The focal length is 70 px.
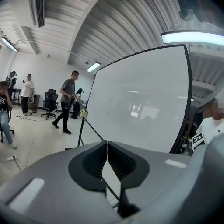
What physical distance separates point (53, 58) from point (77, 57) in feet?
4.532

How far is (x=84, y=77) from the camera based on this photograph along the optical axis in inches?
132.24

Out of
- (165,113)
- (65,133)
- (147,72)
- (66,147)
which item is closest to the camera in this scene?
(165,113)

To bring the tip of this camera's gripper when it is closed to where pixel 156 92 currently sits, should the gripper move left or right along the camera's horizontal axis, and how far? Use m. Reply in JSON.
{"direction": "right", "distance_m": 0.275}

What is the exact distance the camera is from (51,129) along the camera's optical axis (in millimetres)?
1471

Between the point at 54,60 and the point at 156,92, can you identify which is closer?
the point at 156,92

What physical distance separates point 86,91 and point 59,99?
63.30 inches

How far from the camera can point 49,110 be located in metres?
1.732

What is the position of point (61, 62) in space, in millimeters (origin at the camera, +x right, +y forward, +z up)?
(-2547, 2265, 2540)

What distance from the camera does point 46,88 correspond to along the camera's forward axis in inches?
86.48

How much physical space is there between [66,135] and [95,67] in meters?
2.624

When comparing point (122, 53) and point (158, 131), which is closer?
point (158, 131)

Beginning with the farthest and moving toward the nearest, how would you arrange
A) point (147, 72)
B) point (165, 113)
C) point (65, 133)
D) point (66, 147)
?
point (65, 133) > point (66, 147) > point (147, 72) > point (165, 113)

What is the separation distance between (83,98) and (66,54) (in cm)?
249.0

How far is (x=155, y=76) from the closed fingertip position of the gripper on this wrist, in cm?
47.4

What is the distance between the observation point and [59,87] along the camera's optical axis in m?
2.625

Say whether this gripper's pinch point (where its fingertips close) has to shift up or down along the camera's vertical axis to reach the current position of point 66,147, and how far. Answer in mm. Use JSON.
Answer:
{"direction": "down", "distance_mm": 779}

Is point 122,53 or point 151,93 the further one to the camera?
point 122,53

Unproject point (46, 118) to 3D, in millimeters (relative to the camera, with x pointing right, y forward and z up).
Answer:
(-2355, 1739, -273)

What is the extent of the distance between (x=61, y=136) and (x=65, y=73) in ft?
10.139

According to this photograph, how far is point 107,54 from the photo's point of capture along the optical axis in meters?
1.828

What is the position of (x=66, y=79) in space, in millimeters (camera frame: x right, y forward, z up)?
(-2358, 2736, 1703)

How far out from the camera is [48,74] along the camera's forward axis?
6.865ft

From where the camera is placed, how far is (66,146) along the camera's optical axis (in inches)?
48.30

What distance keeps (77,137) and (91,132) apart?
556 millimetres

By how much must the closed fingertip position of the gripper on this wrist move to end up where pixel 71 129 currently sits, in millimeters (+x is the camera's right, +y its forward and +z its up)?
(-1337, 1818, -557)

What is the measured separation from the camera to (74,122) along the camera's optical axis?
8.252ft
